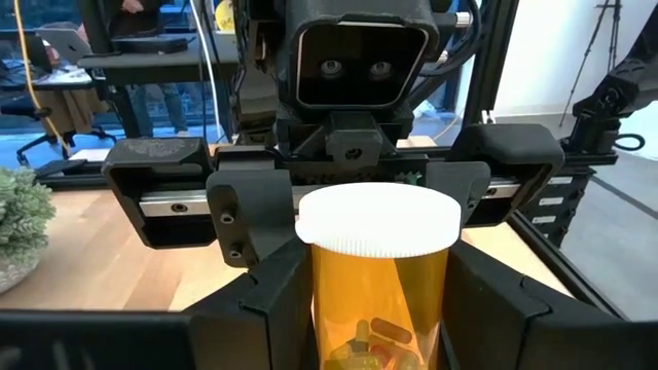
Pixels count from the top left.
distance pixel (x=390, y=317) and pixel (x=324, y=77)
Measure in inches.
~3.3 inches.

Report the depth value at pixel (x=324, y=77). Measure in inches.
~4.7 inches.

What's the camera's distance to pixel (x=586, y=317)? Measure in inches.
~2.2 inches.

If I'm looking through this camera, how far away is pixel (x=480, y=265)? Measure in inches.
~3.1 inches.

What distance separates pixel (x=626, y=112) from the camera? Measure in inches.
~21.9 inches.

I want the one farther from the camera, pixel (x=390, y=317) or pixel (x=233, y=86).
Pixel (x=233, y=86).

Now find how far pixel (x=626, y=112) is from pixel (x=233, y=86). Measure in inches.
~25.4 inches.

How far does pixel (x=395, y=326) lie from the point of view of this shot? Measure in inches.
~3.2 inches.

